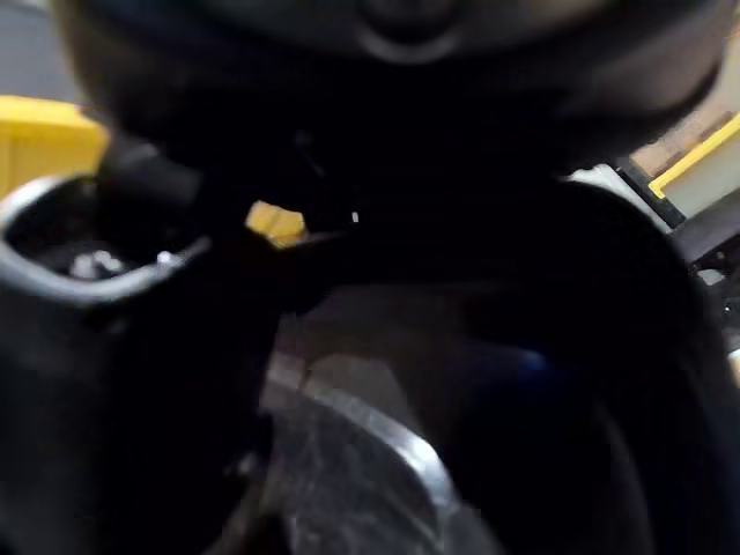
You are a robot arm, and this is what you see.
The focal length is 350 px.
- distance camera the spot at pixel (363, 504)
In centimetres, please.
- The camera is 10.1 cm from the spot at pixel (363, 504).
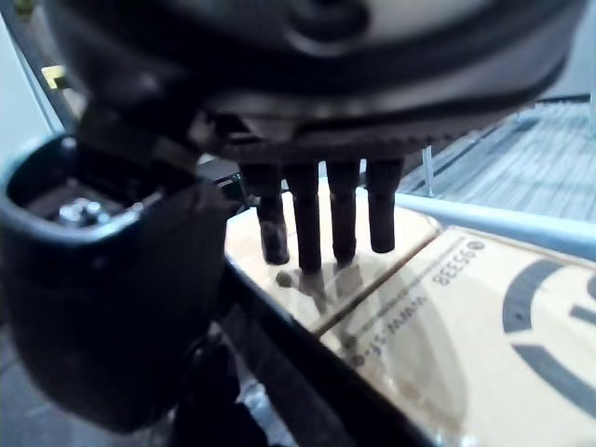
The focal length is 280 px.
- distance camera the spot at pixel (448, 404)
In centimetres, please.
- The camera is 7.8 cm from the spot at pixel (448, 404).
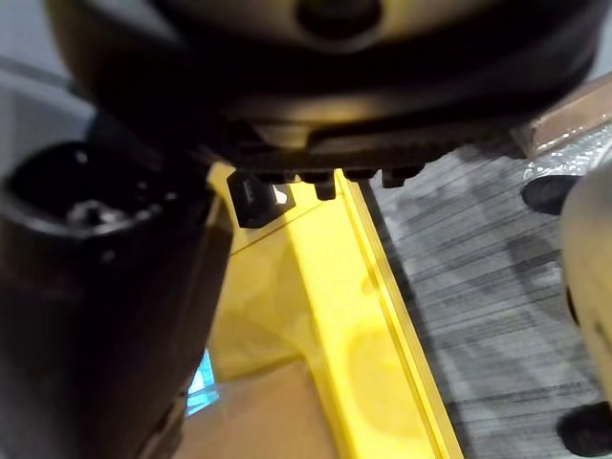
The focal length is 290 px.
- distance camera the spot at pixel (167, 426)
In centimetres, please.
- The camera is 6.7 cm from the spot at pixel (167, 426).
